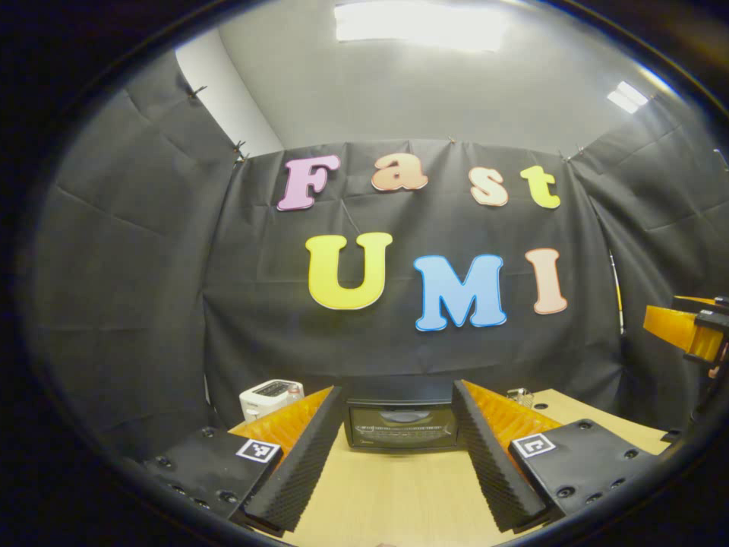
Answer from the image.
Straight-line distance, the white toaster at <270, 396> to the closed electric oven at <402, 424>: 38.9 centimeters.
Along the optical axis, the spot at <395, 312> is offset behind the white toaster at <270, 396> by 30.0 centimeters.
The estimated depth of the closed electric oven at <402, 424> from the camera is 49.7 centimeters.
